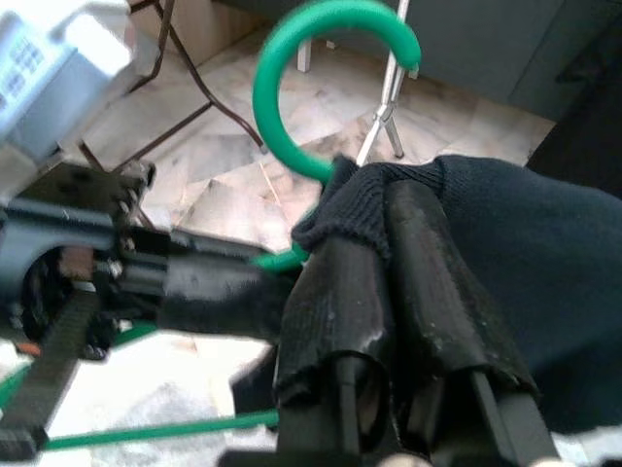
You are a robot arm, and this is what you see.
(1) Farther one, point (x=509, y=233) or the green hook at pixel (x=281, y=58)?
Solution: Point (x=509, y=233).
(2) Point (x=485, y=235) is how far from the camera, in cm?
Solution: 11 centimetres.
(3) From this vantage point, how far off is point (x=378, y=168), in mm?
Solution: 88 millimetres.
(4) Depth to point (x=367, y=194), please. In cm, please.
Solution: 8 centimetres.
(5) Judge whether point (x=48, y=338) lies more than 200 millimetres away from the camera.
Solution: No.
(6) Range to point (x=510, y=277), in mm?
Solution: 114 millimetres.
